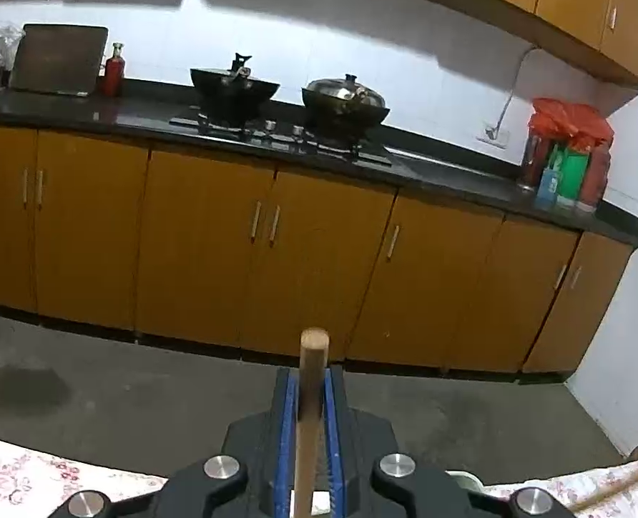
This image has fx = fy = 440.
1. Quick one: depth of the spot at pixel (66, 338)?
1.39 m
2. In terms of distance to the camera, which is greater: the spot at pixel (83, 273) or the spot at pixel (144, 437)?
the spot at pixel (83, 273)
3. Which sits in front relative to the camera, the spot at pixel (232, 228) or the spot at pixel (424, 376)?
the spot at pixel (232, 228)
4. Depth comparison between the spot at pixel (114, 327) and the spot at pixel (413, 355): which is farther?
the spot at pixel (413, 355)
